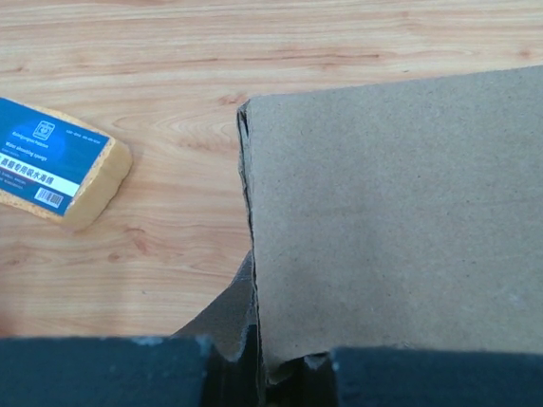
(1) Tell me how far into the scene point x=286, y=241 sits, measured from the camera. Give it in inches. Round it.
Solution: 3 inches.
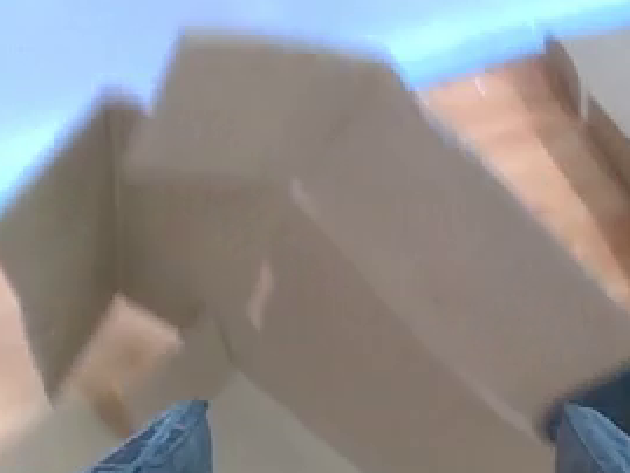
(2) Tell me how far into the scene point x=254, y=310 sits, measured from the camera. Give it in inches. Round it.
Solution: 16 inches.
